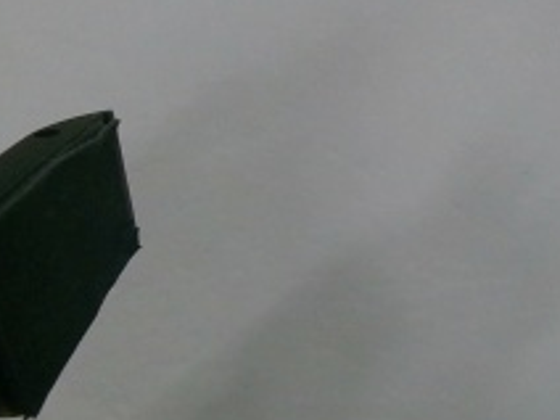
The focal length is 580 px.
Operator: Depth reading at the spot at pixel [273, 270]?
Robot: 152 mm.
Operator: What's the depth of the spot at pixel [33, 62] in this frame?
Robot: 192 mm.
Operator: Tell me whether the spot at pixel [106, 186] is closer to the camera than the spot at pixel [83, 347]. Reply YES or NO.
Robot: YES.
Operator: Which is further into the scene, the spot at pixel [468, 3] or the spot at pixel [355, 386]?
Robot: The spot at pixel [468, 3].
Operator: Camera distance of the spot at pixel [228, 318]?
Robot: 149 mm.
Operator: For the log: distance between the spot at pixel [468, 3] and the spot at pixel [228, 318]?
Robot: 124 mm.
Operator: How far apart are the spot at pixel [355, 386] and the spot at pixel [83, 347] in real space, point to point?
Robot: 69 mm.
